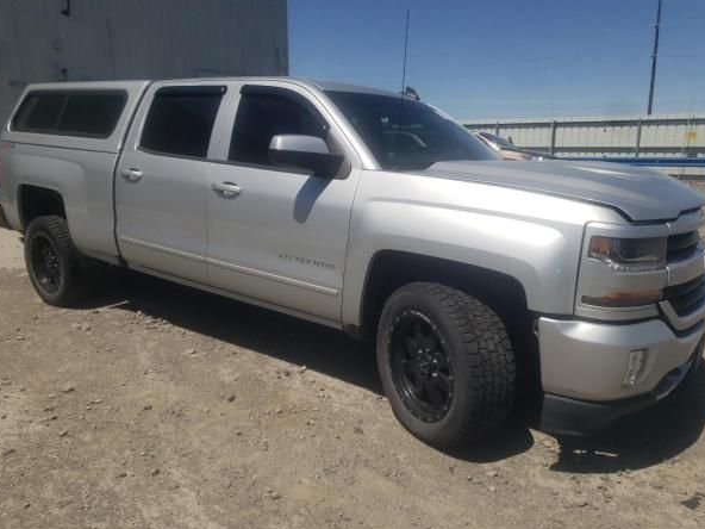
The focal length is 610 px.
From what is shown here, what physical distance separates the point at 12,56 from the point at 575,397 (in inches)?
527

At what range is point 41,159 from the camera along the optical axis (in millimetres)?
5112

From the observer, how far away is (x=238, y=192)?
375cm

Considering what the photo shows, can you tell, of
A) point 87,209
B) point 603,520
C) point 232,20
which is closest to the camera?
point 603,520

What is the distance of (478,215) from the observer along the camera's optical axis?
9.20 feet

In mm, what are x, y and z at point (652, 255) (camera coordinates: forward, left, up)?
(2622, -1296, 39)

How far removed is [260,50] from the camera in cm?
1782

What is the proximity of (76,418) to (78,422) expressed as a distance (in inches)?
1.8

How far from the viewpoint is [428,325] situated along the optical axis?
3046 mm

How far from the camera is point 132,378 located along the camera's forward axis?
3881mm

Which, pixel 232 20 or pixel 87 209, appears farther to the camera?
pixel 232 20

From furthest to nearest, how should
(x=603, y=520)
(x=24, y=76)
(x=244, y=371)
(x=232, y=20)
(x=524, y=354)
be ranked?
(x=232, y=20), (x=24, y=76), (x=244, y=371), (x=524, y=354), (x=603, y=520)

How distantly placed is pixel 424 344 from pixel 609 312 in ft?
3.06

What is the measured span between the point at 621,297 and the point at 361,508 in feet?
4.66

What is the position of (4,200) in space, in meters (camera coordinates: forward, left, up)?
(5.50, 3.16, 0.58)

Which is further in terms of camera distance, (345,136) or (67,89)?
(67,89)

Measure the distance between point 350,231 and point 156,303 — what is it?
9.47 feet

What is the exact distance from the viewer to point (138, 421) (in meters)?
3.34

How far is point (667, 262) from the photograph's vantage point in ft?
8.96

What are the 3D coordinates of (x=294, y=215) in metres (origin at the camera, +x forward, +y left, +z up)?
(3.49, 0.33, 0.28)

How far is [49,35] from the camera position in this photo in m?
12.9

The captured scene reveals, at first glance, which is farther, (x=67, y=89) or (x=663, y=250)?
(x=67, y=89)

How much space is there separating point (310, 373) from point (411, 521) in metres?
1.58
